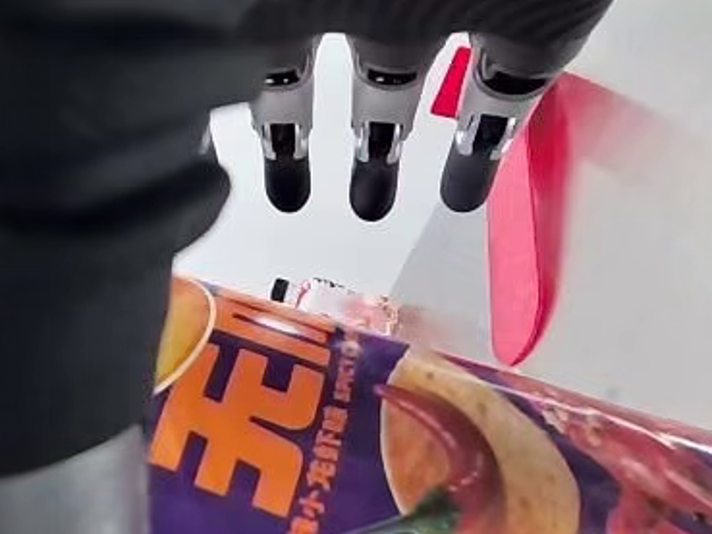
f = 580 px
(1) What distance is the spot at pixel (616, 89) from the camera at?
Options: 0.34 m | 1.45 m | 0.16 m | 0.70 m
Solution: 0.34 m
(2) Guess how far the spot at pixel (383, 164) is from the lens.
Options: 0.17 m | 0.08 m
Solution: 0.17 m
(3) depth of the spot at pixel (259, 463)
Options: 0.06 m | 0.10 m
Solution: 0.10 m
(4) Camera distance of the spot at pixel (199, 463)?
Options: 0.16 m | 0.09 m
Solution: 0.09 m
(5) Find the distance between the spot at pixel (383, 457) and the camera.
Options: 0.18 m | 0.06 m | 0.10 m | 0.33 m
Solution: 0.10 m
